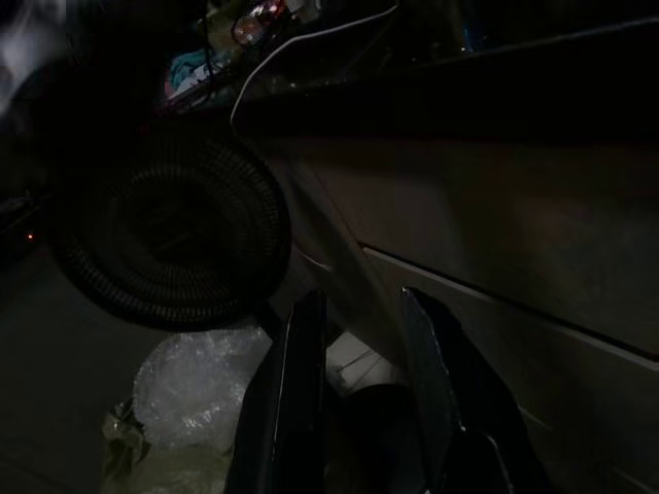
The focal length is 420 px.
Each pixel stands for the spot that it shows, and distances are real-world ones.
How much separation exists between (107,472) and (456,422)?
3.003 ft

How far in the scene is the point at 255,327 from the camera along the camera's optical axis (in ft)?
2.354

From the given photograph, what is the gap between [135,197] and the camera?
570 millimetres

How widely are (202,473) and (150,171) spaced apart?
18.18 inches

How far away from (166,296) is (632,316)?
1.802ft

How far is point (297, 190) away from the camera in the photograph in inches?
25.00

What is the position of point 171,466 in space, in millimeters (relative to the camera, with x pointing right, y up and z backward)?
(-249, -369, -660)

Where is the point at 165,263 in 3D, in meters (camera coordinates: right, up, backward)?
(-0.233, -0.037, -0.598)

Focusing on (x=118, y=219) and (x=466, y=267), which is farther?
(x=118, y=219)

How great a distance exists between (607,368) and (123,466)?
0.794 m

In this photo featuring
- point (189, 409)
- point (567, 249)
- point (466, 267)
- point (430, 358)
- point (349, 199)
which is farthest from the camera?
point (189, 409)

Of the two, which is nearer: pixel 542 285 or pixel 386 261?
pixel 542 285

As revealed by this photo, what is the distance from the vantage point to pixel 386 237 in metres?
0.490

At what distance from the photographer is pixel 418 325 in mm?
93

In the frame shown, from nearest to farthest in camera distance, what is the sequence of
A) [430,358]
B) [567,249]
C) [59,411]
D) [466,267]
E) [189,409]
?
[430,358], [567,249], [466,267], [189,409], [59,411]

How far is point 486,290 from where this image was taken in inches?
14.99

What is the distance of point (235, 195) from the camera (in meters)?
0.593

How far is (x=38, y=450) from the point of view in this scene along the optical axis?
3.010ft

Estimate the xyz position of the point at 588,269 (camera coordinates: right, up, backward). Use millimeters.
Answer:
(170, -20, -264)

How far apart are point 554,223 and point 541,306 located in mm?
100

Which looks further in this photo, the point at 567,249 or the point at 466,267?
the point at 466,267

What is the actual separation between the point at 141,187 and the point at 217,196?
10.2 centimetres

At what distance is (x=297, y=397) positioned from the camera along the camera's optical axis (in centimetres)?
6.9
